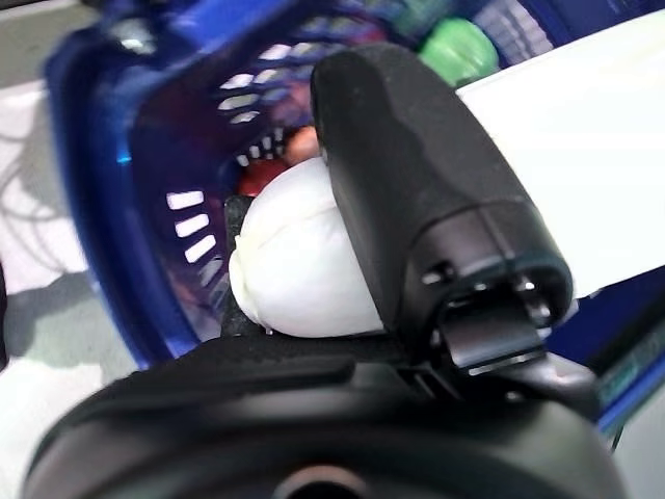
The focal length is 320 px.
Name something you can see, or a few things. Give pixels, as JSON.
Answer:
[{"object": "white onion", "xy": [301, 265]}]

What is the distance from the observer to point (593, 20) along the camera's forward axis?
258mm

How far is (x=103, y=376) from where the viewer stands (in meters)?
0.428

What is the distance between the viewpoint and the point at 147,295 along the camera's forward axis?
0.510 ft

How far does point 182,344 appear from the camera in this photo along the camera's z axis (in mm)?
159

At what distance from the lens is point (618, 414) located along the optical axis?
158 millimetres

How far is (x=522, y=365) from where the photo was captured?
0.175ft

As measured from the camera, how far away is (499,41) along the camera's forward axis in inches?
12.44
